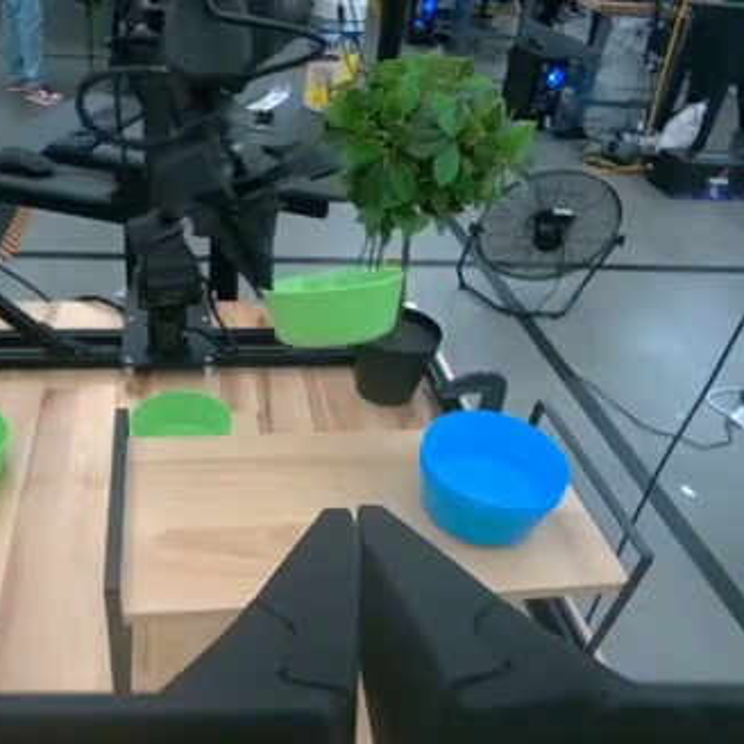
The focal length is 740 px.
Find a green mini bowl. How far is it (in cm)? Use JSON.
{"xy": [173, 411], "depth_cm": 88.2}
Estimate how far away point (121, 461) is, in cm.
59.3
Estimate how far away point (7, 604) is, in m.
0.682
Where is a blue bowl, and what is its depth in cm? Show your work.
Position in the image: (491, 461)
Opposite edges: (423, 478), (568, 478)
Size in pixels = 568 - 423 = 145 px
Actual size ~ 11.4 cm
Depth = focal length * actual size / size in pixels = 740 * 11.4 / 145 = 58.2 cm
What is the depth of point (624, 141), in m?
4.438
